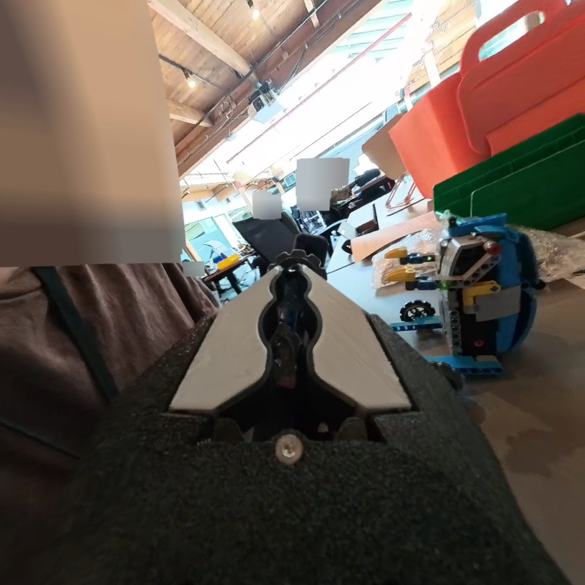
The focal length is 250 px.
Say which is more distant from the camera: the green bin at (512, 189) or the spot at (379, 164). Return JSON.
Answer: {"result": "spot at (379, 164)"}
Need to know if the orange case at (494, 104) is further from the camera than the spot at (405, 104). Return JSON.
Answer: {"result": false}
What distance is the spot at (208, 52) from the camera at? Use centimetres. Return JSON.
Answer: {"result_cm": 352.0}
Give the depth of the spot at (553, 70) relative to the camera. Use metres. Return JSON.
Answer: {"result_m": 0.434}
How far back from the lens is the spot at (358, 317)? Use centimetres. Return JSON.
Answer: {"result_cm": 9.4}
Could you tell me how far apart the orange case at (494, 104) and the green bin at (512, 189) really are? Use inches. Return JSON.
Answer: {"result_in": 10.1}
